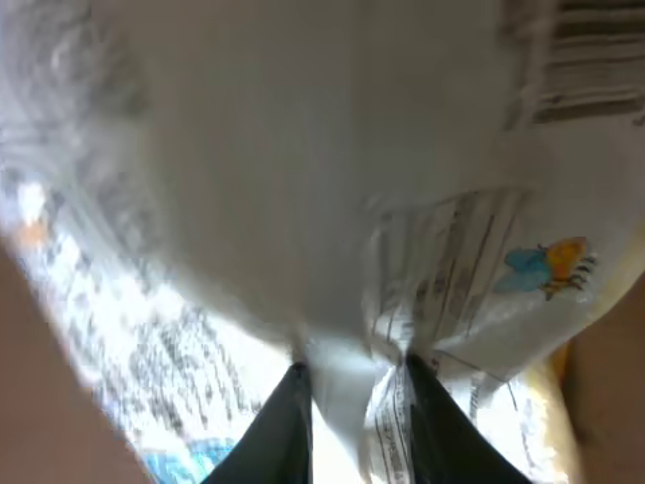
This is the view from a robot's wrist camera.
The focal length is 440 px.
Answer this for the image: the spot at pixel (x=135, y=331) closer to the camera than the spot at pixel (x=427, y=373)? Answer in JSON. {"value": false}
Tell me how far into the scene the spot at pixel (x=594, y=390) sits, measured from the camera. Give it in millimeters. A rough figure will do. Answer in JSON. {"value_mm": 130}
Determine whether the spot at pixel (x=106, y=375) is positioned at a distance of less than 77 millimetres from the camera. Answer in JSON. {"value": false}
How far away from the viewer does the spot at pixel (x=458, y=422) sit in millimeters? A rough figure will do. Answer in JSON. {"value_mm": 67}
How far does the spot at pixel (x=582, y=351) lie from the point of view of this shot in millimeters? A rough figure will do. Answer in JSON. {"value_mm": 122}
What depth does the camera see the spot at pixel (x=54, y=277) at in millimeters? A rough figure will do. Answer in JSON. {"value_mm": 110}
